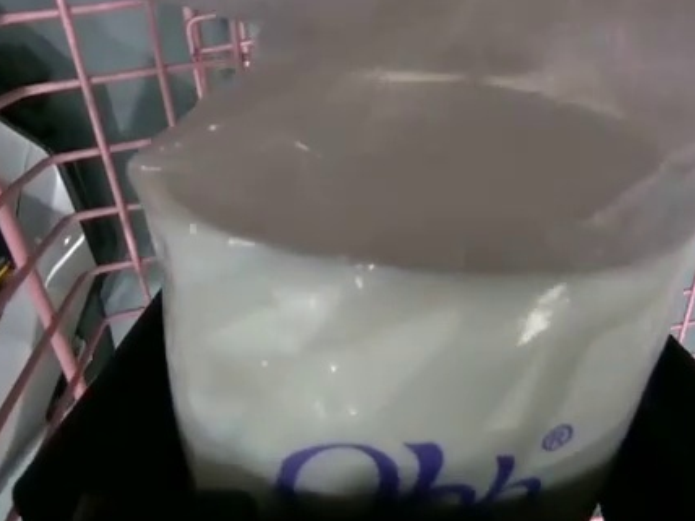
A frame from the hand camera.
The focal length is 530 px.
- Give the 3D distance separating the surface at column 51, row 51 and the surface at column 39, row 422.
- 51.0 cm
- From this vantage point, how far off is the surface at column 51, row 51?
- 72.2 cm
- What depth would a depth sensor at the camera report for the surface at column 0, row 138?
- 54.9 cm
- How far from the surface at column 0, row 138 is the surface at column 31, row 419?
- 38.4 cm
- Please report the distance between the lens and the surface at column 31, row 419.
- 71.3 cm
